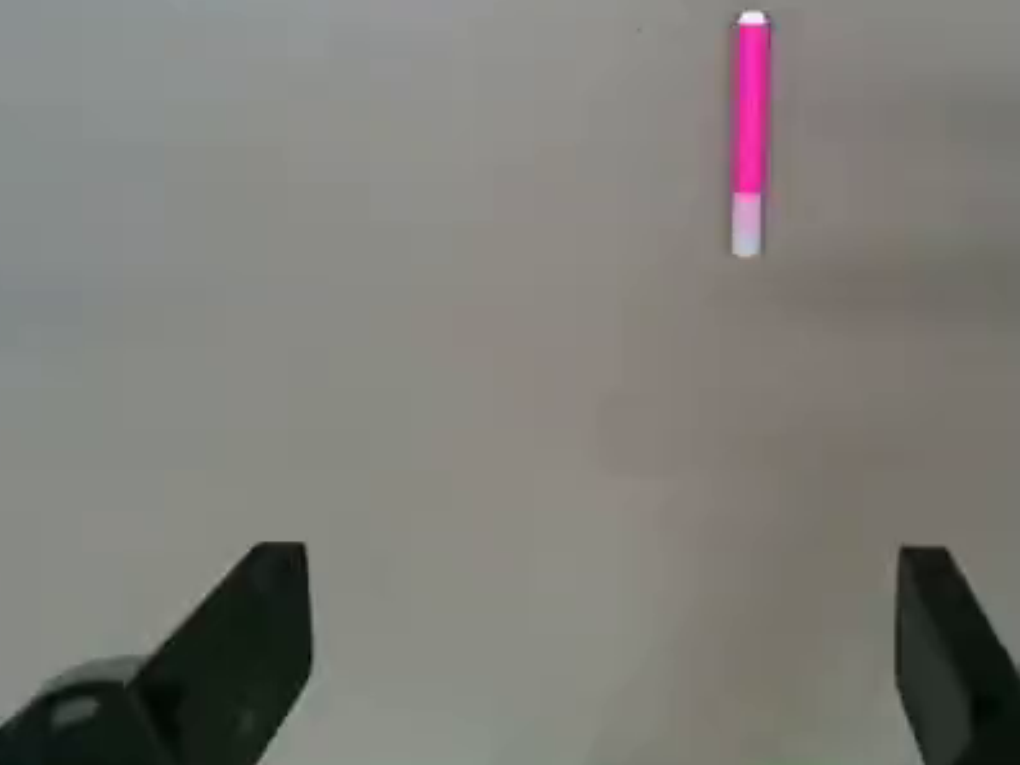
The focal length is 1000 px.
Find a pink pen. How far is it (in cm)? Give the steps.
Location: (751, 24)
Endpoints: (747, 255), (754, 11)
Apparent size = √((754 − 747)² + (255 − 11)²) = 244 px
True size ≈ 13.3 cm
Depth = focal length × true size / apparent size = 1000 × 13.3 / 244 = 54.5 cm
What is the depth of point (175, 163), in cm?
57.0
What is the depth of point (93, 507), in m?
0.627
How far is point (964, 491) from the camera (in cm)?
59.8
